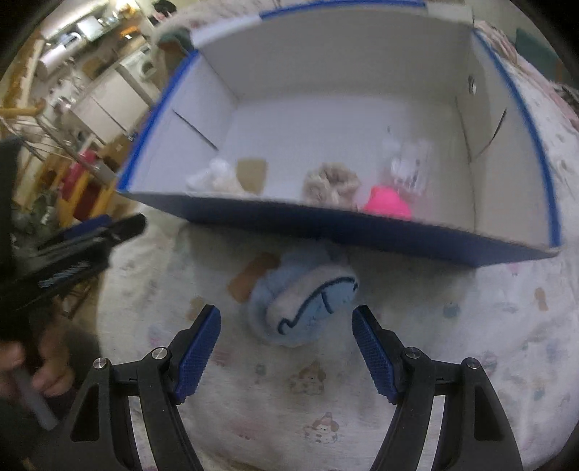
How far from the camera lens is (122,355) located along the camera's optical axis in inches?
8.35

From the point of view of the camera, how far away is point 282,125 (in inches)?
9.93

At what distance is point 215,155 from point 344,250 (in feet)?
0.729

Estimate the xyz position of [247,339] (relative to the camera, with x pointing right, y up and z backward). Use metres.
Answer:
(-0.037, -0.079, -0.188)

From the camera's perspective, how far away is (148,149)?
18.2cm

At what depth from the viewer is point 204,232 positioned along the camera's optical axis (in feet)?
0.812

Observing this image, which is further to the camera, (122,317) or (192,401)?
(122,317)

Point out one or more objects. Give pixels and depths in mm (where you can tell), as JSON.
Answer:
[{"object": "bed", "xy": [482, 314]}, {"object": "blue-edged box", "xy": [326, 232]}, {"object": "blue plush toy", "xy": [304, 308], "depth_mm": 128}]

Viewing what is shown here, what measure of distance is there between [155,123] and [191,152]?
67 mm

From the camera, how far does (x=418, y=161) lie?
7.30 inches

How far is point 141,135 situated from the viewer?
6.74 inches

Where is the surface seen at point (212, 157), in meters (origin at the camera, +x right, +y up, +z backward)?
(-0.106, 0.130, -0.278)

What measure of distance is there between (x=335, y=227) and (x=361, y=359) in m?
0.109

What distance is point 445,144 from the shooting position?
0.175 metres

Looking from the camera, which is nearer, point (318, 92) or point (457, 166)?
point (457, 166)

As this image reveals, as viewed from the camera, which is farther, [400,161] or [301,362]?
[400,161]

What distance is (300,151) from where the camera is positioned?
23.4cm

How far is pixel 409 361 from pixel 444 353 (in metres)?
0.125
